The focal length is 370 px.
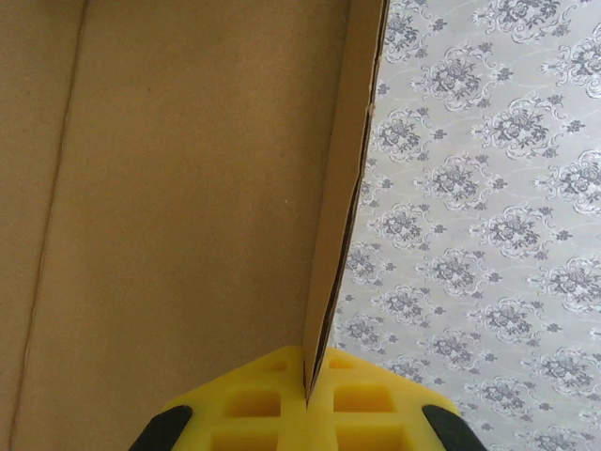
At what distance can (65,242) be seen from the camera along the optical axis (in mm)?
172

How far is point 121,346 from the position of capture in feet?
0.553

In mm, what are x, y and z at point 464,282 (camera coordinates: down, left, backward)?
(72, -208, -466)

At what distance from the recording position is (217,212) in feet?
0.485

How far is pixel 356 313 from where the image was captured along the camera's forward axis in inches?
21.95

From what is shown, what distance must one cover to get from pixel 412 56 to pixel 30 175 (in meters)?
0.392

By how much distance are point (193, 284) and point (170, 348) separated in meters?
0.032

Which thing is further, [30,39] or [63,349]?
[63,349]

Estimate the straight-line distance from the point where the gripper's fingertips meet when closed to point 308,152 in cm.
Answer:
7.5

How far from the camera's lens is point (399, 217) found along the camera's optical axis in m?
0.480

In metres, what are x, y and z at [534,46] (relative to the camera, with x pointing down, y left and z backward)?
(-0.179, -0.232, -0.361)

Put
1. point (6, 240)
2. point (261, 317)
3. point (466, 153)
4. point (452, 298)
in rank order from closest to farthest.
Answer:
point (261, 317), point (6, 240), point (466, 153), point (452, 298)

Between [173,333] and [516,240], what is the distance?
40.5cm

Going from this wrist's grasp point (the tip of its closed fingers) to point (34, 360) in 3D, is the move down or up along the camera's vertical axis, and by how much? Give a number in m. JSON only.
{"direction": "down", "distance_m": 0.032}

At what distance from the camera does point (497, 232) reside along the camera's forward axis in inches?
16.94

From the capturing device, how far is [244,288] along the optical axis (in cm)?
14.5

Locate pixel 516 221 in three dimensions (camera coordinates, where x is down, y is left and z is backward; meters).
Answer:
(-0.005, -0.246, -0.416)

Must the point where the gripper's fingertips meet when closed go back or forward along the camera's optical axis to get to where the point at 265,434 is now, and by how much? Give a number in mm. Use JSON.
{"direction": "back", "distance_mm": 34}

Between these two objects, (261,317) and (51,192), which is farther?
(51,192)

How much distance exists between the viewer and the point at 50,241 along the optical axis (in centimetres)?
17.5

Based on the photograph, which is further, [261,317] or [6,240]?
[6,240]

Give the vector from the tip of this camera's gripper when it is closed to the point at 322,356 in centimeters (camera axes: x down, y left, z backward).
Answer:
(-0.8, -0.3, 1.7)

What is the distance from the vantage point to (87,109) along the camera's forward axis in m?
0.160

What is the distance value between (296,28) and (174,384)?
15.4 centimetres

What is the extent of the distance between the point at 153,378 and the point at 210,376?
3.5cm

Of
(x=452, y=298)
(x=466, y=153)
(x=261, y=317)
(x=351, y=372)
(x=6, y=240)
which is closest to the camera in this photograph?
(x=351, y=372)

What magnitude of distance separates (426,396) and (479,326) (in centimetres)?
47.0
